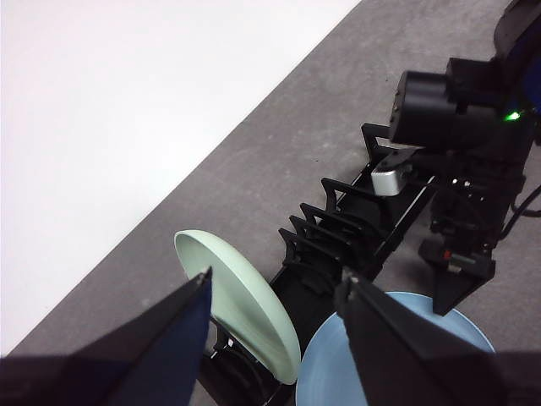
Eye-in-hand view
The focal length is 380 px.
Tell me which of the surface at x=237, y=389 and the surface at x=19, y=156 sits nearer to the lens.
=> The surface at x=237, y=389
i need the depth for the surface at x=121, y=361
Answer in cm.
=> 7.2 cm
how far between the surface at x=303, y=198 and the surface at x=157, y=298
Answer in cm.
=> 29.4 cm
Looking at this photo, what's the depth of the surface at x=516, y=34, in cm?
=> 25.4 cm
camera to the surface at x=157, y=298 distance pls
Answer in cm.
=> 64.2 cm
